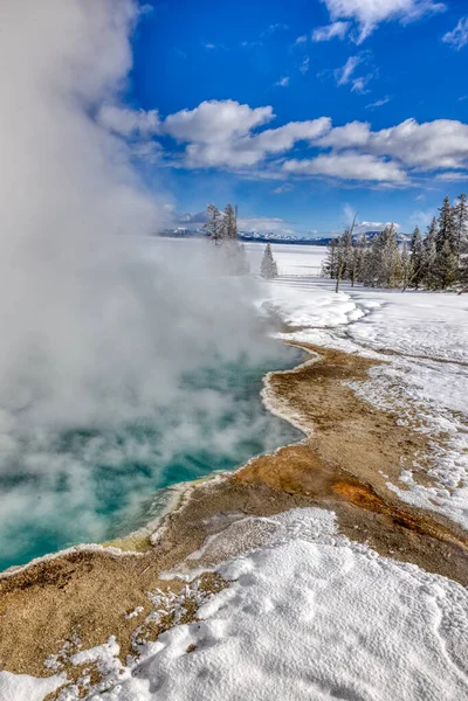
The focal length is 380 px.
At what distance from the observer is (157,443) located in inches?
294

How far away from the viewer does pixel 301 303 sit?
2525 cm

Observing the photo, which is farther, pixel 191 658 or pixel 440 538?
pixel 440 538

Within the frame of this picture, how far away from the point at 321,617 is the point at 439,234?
47.3 meters

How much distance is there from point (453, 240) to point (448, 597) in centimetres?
4540

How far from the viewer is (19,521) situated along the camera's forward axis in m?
5.27

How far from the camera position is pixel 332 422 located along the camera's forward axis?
8.35m

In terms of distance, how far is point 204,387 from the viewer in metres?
10.5

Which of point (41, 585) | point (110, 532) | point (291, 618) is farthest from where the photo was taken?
point (110, 532)

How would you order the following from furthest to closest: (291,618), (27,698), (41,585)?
1. (41,585)
2. (291,618)
3. (27,698)

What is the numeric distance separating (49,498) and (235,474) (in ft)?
9.43

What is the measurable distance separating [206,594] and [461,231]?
154 feet

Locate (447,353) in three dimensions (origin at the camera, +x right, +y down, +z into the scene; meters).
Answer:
(7.82, 0.11, 13.96)

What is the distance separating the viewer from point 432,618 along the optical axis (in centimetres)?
349

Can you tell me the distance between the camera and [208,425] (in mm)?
8258

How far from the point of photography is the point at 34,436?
7.27 metres

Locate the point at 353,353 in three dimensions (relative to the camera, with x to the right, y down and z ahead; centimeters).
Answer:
(444, 11, 1413)

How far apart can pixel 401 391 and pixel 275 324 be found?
996cm

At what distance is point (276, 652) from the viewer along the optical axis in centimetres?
316

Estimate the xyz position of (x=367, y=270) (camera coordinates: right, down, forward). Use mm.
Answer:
(17069, -10211, 48594)

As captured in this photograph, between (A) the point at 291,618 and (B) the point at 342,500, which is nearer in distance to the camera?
(A) the point at 291,618

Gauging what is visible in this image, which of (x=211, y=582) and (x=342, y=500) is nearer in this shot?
(x=211, y=582)

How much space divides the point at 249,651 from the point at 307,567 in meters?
1.18
